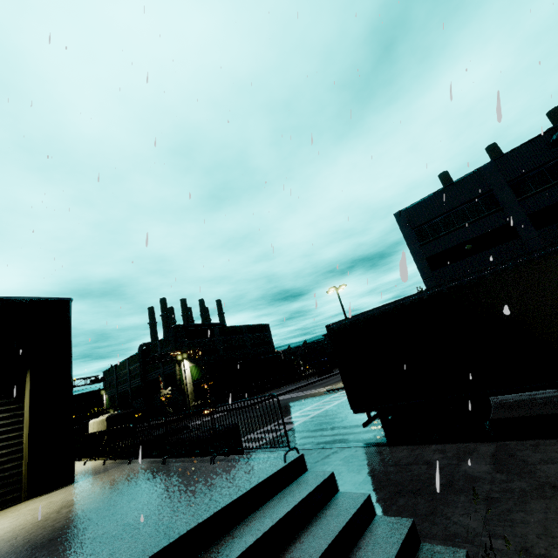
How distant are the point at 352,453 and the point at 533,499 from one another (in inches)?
182

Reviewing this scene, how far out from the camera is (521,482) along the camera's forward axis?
15.4ft

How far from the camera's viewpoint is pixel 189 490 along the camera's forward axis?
425cm

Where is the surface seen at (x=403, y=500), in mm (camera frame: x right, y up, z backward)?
(2263, -4042, -5082)

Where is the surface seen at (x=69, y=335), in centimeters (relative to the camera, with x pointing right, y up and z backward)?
(-626, -168, -834)

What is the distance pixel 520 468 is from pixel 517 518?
62.8 inches

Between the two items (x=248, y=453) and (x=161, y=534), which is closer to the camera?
(x=161, y=534)

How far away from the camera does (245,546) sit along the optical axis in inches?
114

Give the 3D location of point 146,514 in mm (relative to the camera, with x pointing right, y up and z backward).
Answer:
(-1770, -3160, -3738)

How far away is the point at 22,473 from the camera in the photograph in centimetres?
675

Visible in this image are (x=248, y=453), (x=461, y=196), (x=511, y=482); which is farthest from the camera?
(x=461, y=196)

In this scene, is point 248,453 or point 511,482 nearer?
point 511,482

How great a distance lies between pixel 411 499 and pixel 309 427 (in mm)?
9952

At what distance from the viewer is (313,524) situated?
11.4 ft

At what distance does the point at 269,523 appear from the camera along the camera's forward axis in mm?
3213

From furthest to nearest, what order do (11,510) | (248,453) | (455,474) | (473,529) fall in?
(248,453), (11,510), (455,474), (473,529)

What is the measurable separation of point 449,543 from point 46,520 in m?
6.33

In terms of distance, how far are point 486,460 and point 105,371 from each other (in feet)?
291

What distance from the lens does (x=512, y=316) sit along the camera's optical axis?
6449 mm

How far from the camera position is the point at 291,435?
1362 centimetres

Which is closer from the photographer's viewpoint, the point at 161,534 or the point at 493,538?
the point at 161,534

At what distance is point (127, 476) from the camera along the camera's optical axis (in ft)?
20.8

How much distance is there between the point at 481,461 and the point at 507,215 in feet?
81.3
